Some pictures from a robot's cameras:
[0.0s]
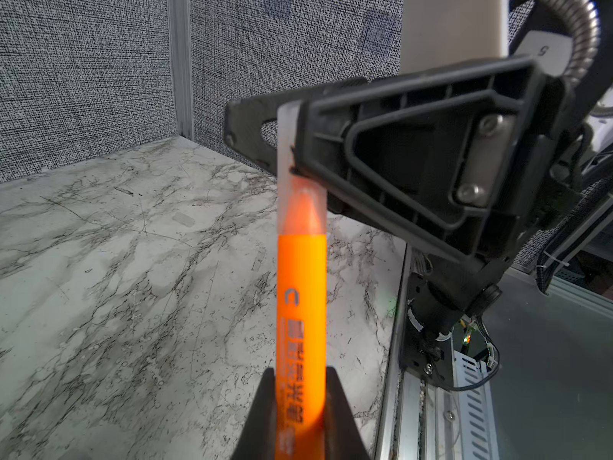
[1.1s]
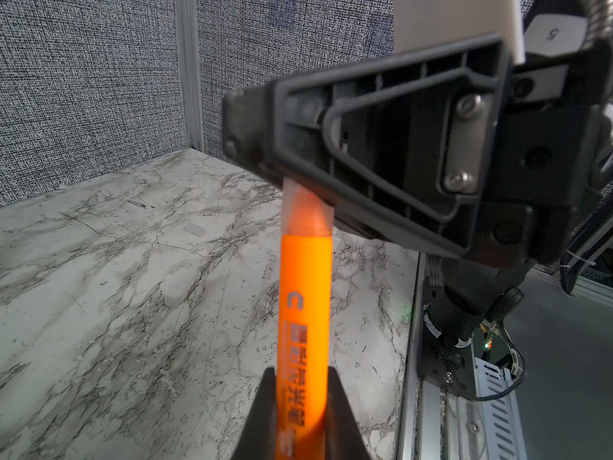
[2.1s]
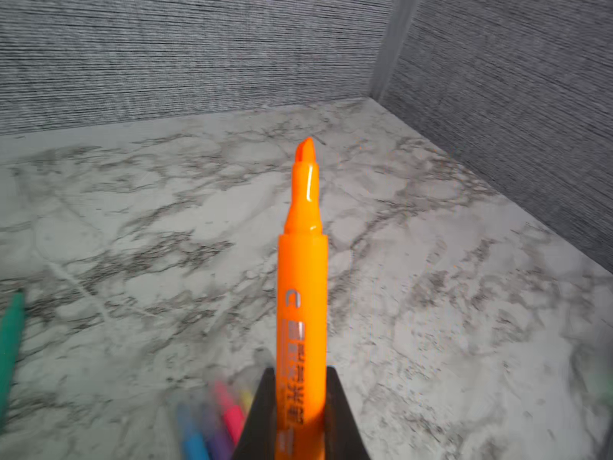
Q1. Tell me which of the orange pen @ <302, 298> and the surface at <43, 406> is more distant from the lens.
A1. the surface at <43, 406>

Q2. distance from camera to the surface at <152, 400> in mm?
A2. 211 mm

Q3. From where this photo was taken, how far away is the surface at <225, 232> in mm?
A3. 341 mm

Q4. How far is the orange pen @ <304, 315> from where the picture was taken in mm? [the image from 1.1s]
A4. 72 mm

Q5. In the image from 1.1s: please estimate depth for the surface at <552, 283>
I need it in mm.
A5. 558 mm

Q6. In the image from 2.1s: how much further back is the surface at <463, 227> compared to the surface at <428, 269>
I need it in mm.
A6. 79 mm

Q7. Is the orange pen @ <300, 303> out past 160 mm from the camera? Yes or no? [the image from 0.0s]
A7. no

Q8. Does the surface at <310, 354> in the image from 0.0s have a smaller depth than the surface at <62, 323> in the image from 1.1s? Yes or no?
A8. yes

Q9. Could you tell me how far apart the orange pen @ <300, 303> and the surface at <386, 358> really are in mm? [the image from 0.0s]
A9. 342 mm

